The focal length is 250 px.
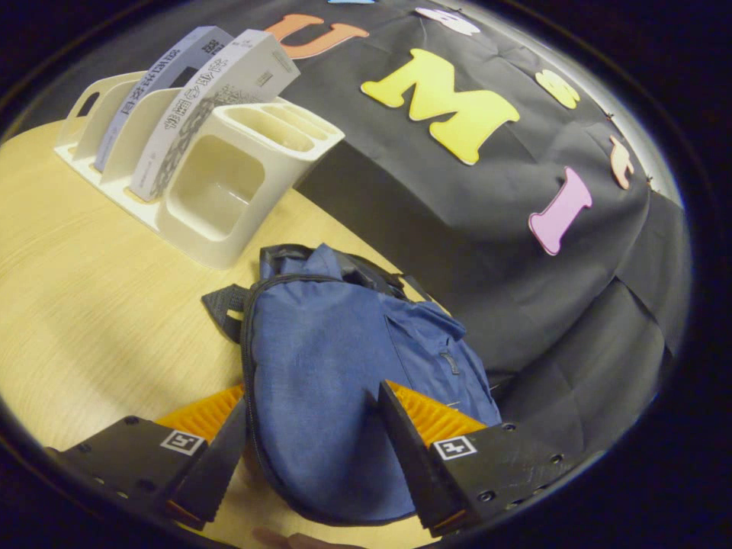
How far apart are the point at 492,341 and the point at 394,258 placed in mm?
474

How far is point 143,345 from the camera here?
11.3cm

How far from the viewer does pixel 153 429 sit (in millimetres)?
45

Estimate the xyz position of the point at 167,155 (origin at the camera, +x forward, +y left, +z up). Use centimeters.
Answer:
(16.9, 19.2, 15.0)

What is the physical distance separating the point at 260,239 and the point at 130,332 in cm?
22.6

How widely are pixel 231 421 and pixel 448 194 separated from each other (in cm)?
64.2

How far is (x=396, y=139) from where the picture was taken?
21.02 inches

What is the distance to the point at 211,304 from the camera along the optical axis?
0.176m

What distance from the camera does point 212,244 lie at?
0.200 metres

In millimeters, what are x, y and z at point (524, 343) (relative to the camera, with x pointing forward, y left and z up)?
(741, -588, -254)

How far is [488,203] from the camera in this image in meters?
0.577

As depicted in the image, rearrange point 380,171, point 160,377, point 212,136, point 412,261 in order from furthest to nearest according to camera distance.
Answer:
point 412,261 → point 380,171 → point 212,136 → point 160,377

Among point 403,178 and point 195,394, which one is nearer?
point 195,394

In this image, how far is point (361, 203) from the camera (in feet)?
1.979

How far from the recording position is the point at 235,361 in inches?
6.38

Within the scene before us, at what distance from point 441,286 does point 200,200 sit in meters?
0.650

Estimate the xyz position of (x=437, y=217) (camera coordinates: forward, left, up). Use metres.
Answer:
(0.604, -0.184, 0.164)

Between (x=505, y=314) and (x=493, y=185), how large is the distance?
1.451ft

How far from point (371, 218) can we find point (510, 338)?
0.646m

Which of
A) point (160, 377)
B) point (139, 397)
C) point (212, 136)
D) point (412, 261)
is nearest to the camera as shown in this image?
point (139, 397)

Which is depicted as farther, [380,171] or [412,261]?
[412,261]

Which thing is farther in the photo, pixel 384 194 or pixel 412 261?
pixel 412 261

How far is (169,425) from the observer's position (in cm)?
5.8
